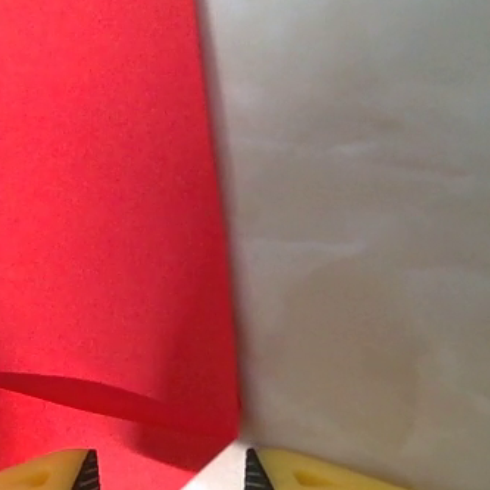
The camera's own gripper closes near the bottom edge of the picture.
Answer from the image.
Gripper pointing at the red paper near (3,56) with under 5 cm of offset from its axis? Answer yes or no.
No.

How far ahead of the fingertips, in the direction they point, is the red paper near (3,56) in cm?
3.6 cm.

